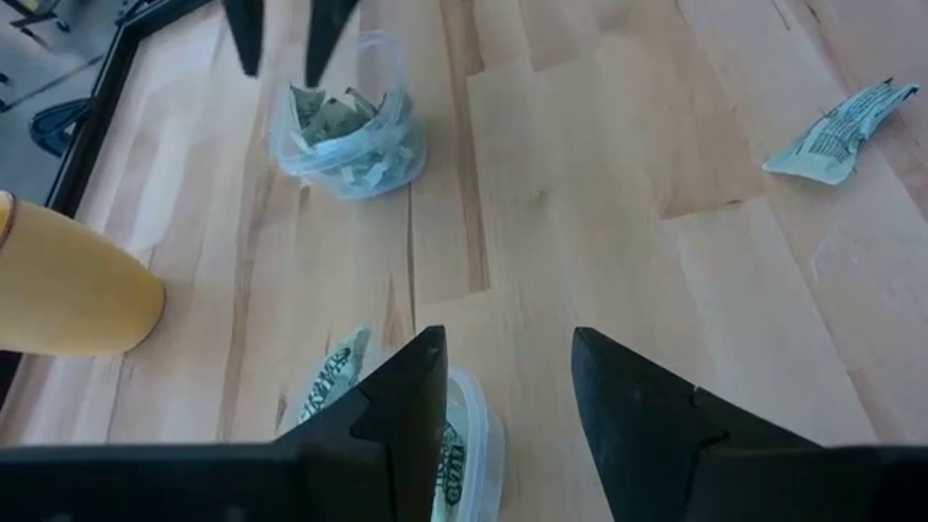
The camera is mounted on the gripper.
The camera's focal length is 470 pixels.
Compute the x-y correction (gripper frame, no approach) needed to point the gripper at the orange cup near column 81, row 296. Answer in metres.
left by 0.243 metres, then down by 0.058 metres
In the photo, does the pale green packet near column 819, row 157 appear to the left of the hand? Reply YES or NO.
NO
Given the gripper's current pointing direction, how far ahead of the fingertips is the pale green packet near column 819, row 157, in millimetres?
around 103 millimetres
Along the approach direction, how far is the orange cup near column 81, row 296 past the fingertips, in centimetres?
around 15.9 centimetres
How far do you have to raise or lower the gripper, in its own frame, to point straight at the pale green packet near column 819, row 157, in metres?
up by 0.031 metres
